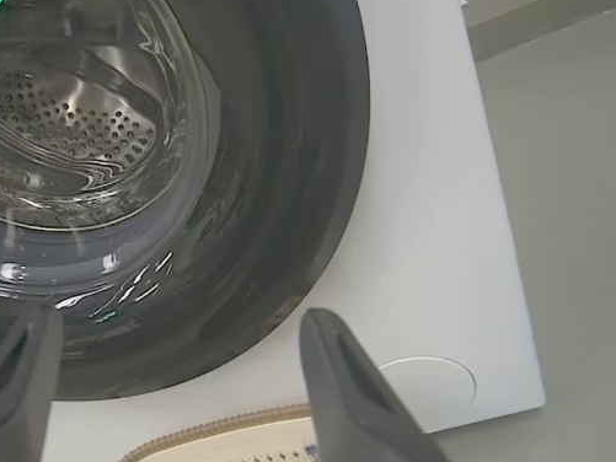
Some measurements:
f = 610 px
[request] Tell me which of the spot at pixel (323, 26) and the spot at pixel (101, 369) is more distant from the lens.
[reply] spot at pixel (101, 369)
[request] Q: distance between the spot at pixel (69, 79) and the spot at pixel (555, 404)? In millimeters, please. Digits only.
[reply] 538
[request] Find the distance between the spot at pixel (284, 216) and the camera. In millimeters, please. Digits only.
[reply] 409
